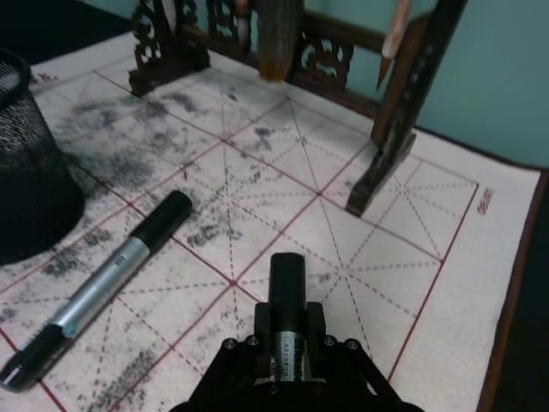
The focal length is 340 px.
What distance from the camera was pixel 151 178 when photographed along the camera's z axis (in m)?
0.260

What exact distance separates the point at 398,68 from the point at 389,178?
3.65 inches

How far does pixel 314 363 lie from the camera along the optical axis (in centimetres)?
13.1

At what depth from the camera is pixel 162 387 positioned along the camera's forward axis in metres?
0.164

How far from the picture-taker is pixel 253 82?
37.1 cm

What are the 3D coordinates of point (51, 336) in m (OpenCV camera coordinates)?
(-0.108, 0.063, 0.163)

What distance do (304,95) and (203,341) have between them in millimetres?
271

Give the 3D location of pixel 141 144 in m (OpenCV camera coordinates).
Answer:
(-0.111, -0.052, 0.287)

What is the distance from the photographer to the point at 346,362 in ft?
0.407

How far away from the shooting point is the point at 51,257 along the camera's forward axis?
0.684 ft

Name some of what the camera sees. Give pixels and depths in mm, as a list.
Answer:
- marker [104, 288]: 184 mm
- pen holder [26, 171]: 181 mm

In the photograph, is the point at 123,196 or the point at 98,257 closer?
the point at 98,257

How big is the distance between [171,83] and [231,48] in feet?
0.325

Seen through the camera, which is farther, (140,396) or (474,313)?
(474,313)

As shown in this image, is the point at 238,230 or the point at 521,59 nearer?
the point at 238,230

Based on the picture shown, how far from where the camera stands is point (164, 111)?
1.062 ft

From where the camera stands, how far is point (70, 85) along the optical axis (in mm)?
345

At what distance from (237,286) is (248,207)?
0.209 feet
